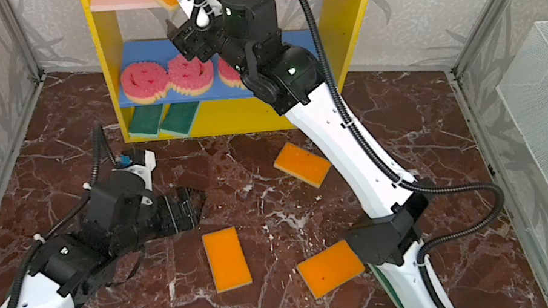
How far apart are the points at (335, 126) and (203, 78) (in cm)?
46.2
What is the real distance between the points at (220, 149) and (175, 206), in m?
0.390
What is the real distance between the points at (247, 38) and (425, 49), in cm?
84.4
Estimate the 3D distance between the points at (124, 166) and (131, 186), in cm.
10.7
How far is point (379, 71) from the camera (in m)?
1.242
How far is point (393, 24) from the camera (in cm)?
117.8
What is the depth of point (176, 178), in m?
1.022
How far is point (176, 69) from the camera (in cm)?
98.9
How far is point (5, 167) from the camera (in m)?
1.094
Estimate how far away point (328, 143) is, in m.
0.571
